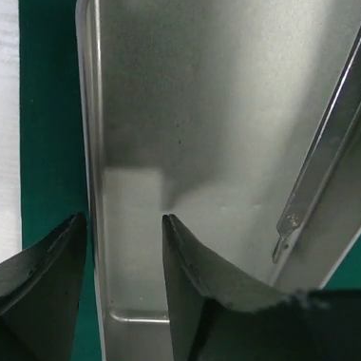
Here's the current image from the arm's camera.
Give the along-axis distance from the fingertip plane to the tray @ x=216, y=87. 0.7 inches along the approach axis.
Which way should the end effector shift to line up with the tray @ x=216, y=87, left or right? For the tray @ x=216, y=87, it's right.
